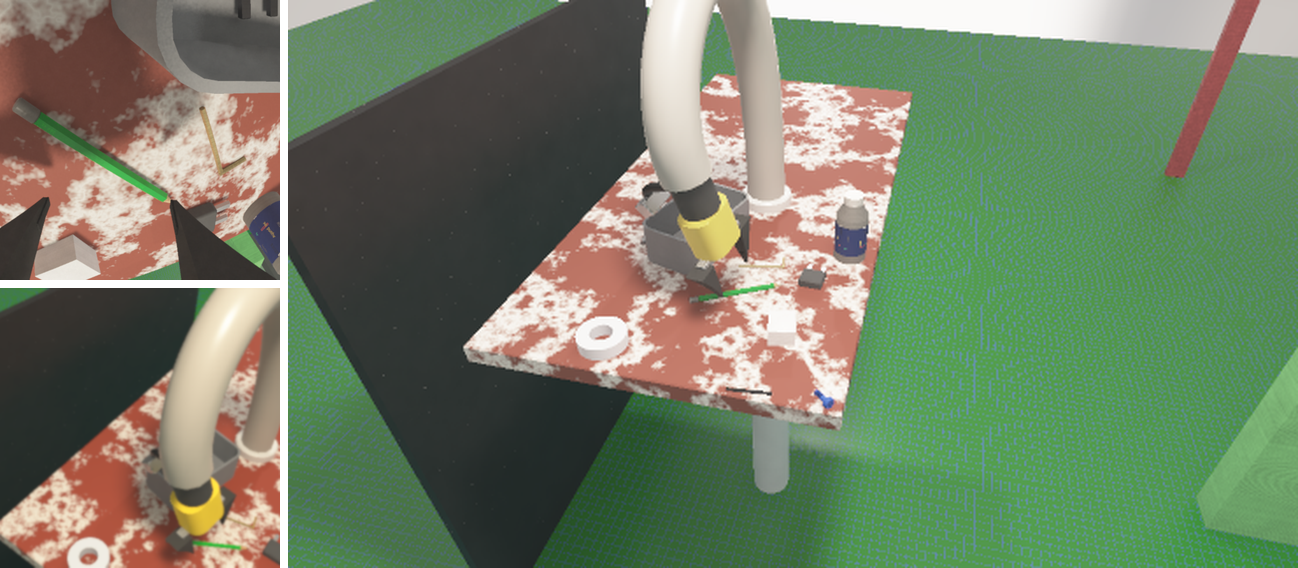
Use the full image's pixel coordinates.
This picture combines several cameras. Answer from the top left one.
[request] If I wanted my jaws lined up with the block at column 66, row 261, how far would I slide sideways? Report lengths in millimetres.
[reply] Just about 39 millimetres to the left.
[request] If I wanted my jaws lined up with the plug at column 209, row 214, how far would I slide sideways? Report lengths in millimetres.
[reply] Just about 83 millimetres to the right.
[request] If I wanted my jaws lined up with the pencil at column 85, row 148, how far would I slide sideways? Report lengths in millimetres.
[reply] Just about 14 millimetres to the left.
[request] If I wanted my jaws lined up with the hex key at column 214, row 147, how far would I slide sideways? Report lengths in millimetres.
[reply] Just about 75 millimetres to the right.
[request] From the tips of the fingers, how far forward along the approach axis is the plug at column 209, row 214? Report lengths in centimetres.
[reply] 5.3 centimetres more.
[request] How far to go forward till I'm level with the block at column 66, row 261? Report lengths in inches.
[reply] I'd say 0.6 inches.
